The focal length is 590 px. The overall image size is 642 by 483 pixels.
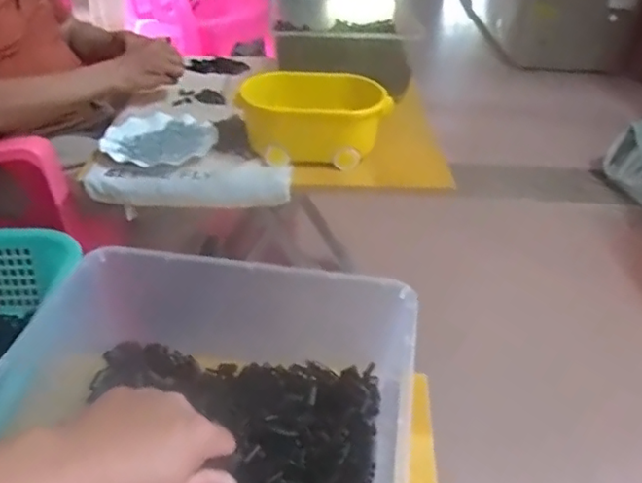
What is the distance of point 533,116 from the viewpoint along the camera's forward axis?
8.859 feet

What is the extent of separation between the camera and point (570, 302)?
4.902 ft

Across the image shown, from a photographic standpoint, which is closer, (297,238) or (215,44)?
(297,238)

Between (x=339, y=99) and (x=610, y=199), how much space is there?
4.203 feet

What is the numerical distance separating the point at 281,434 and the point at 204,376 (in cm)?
10.8

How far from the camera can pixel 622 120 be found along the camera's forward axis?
8.033ft

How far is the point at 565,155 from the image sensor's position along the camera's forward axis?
8.580 feet

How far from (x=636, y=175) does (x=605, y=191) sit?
0.383ft

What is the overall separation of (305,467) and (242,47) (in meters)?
1.808

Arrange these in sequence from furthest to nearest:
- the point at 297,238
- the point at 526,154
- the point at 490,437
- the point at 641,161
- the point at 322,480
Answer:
the point at 526,154 → the point at 641,161 → the point at 490,437 → the point at 297,238 → the point at 322,480

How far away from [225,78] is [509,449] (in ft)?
3.503

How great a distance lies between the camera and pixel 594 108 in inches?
99.26

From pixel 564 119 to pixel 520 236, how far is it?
4.148 feet

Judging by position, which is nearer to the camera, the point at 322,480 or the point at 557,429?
the point at 322,480

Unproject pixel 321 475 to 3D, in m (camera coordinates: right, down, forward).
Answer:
(0.000, 0.186, 0.472)

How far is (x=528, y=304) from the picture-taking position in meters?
1.498

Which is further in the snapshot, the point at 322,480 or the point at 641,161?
the point at 641,161

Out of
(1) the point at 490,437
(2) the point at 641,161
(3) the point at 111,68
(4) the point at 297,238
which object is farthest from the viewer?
(2) the point at 641,161

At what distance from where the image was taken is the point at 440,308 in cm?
152.6

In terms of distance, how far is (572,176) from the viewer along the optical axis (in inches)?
77.94

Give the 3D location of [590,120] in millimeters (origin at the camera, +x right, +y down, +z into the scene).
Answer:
(1156, -519, 2534)

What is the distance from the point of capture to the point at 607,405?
4.471ft

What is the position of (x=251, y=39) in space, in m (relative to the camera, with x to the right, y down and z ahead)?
(-0.245, -0.710, 2.082)
